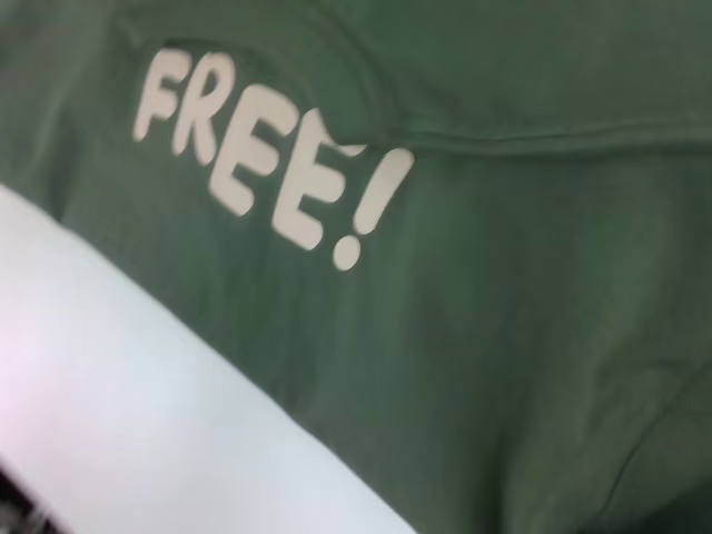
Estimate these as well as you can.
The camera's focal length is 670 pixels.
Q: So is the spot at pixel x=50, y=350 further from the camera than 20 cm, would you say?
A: Yes.
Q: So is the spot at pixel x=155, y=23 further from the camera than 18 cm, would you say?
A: Yes.
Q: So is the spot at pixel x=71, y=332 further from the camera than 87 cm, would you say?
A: No.
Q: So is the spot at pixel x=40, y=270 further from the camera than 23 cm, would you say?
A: Yes.
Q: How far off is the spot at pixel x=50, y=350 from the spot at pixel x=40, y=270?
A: Around 5.1 cm.
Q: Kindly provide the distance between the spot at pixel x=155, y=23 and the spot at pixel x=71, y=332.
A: Around 17.3 cm.
